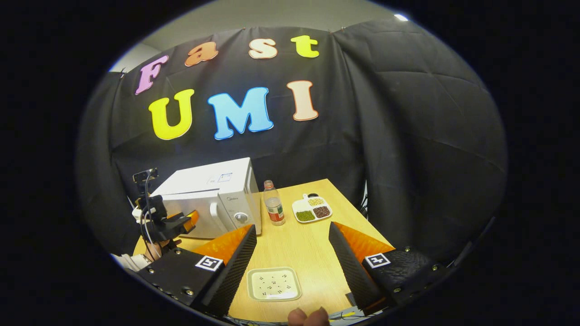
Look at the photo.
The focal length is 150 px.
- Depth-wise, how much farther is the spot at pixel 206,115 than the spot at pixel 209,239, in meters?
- 0.173 m
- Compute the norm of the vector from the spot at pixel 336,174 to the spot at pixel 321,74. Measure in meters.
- 0.721 m
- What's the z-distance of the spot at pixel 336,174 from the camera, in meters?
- 0.885 m
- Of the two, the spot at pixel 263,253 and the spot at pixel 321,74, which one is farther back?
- the spot at pixel 321,74
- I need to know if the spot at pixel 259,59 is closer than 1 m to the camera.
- yes
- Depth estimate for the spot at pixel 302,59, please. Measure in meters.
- 0.637 m
